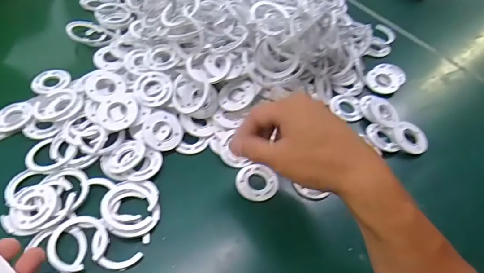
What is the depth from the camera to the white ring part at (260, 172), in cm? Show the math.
Edge pixels: (235, 183), (279, 183)
Physical size across the line of sight ≈ 4.7 cm
Size in the image = 279 - 235 = 44 px
Focal length ≈ 350 px
Distance = focal length · physical size / size in the image = 350 · 4.7 / 44 = 37.4 cm
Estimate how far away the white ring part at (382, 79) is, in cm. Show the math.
Edge pixels: (364, 79), (405, 79)
Physical size across the line of sight ≈ 5.8 cm
Size in the image = 405 - 364 = 41 px
Distance = focal length · physical size / size in the image = 350 · 5.8 / 41 = 49.5 cm
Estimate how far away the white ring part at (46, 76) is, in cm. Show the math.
Edge pixels: (30, 87), (70, 74)
Physical size across the line of sight ≈ 5.3 cm
Size in the image = √((70 - 30)² + (87 - 74)²) = 42 px
Distance = focal length · physical size / size in the image = 350 · 5.3 / 42 = 44.2 cm
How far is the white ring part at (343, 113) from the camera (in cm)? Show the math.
Edge pixels: (330, 108), (360, 108)
Physical size across the line of sight ≈ 4.0 cm
Size in the image = 360 - 330 = 30 px
Distance = focal length · physical size / size in the image = 350 · 4.0 / 30 = 46.7 cm
